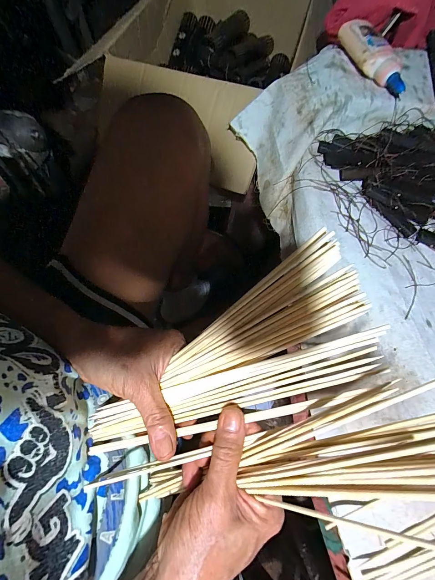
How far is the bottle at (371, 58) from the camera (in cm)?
33.7
